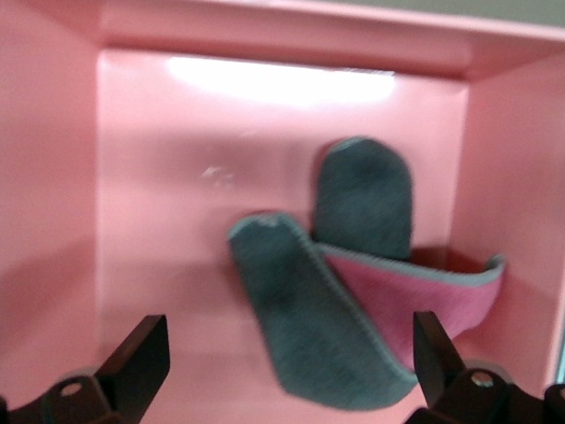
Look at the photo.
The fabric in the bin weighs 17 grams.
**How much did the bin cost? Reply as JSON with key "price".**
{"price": "can't tell from the photo"}

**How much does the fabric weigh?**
17 grams

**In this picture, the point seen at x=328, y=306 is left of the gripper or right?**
Right

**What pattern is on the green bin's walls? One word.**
Pink (not green), plain

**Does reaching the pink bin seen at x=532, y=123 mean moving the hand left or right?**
Right

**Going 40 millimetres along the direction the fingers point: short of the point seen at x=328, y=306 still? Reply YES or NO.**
YES

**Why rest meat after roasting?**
Resting helps the meat keep its juices when it is cut.

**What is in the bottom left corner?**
A black gripper finger

